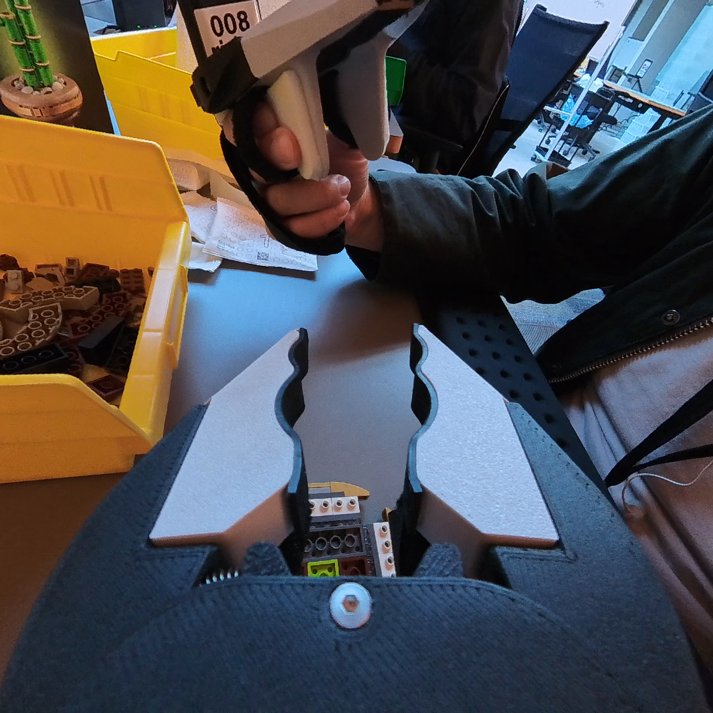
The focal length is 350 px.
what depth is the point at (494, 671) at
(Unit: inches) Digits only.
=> 1.7
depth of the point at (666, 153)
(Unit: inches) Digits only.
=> 11.4
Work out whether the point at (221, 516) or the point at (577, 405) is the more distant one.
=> point at (577, 405)
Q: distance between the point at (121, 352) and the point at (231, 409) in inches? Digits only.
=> 7.2
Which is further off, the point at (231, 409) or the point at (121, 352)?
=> point at (121, 352)
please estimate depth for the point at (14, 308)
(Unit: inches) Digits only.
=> 9.1
